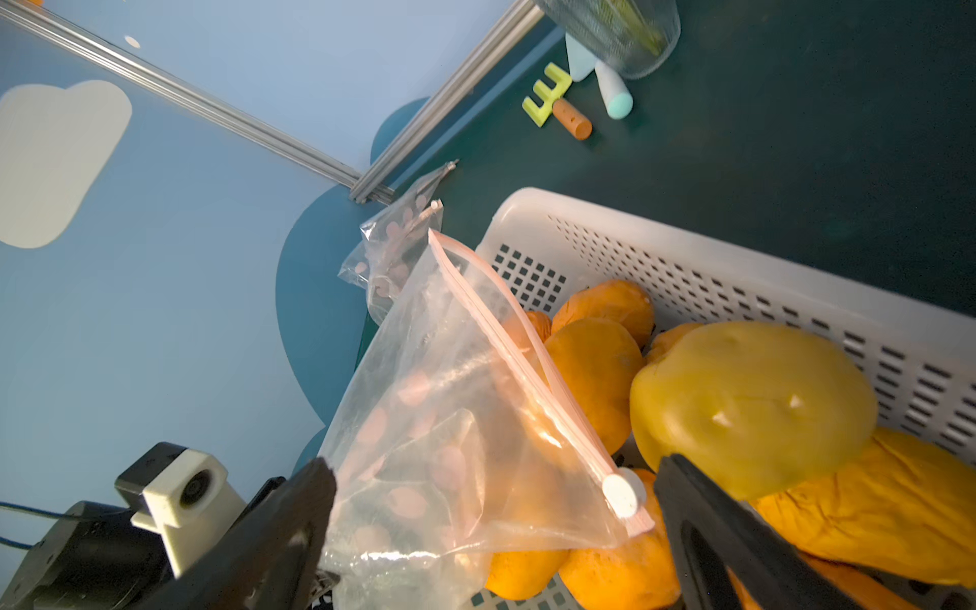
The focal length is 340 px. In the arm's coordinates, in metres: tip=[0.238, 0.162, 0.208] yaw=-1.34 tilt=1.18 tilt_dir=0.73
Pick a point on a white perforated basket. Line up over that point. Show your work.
White perforated basket: at (686, 238)
Where the gripper would land: (608, 485)
Offset right in the picture: about 0.038 m
Offset up in the picture: about 0.104 m
Picture right, in the arm's axes = (cos(yaw), sin(yaw)) = (cos(-1.34), sin(-1.34)) = (0.229, -0.973)
Picture up, in the arm's axes = (-sin(yaw), cos(yaw)) = (0.973, 0.229)
Move = offset right * picture right + offset up * picture up = 0.038 * (0.229, -0.973) + 0.104 * (0.973, 0.229) = (0.110, -0.013) m
Target = tip + move = (0.238, 0.162) + (0.110, -0.013) = (0.348, 0.149) m
Length of the move = sqrt(0.110^2 + (-0.013)^2) = 0.111 m
Lined up before the move (within 0.02 m)? 0.111 >= 0.02, so no
